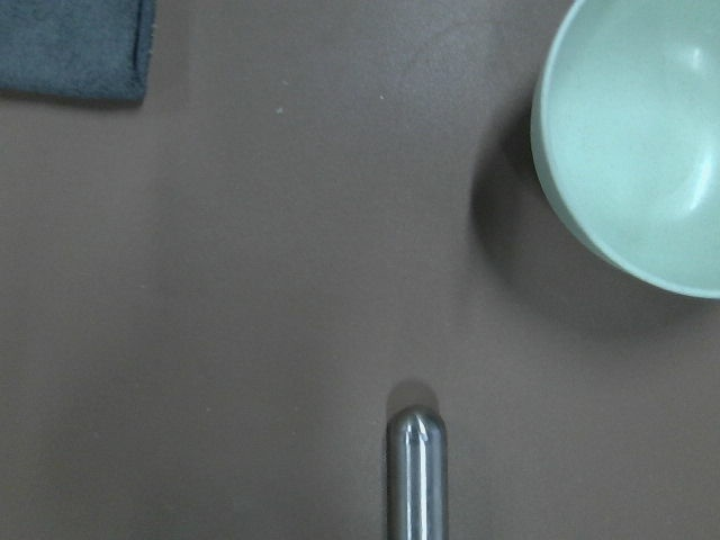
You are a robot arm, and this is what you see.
**Range to the spot at (523, 330)? Answer in millimeters. Digits only.**
243

**how far the spot at (523, 330) from the spot at (127, 163)
Answer in millimeters. Digits only.**
197

**Estimate how far the spot at (246, 435) lies from the spot at (431, 352) in the physical scene. Answer in millimeters. Digits only.**
93

**How far away does the spot at (246, 435) sit from the point where this was shot? Answer in millimeters. Digits only.**
240

**Please tell me the depth of the spot at (431, 352) as seen from the camera. Answer in millimeters. Digits only.**
242

**I'd like the distance from the camera to the spot at (134, 273). Answer in millimeters. Digits only.**
237

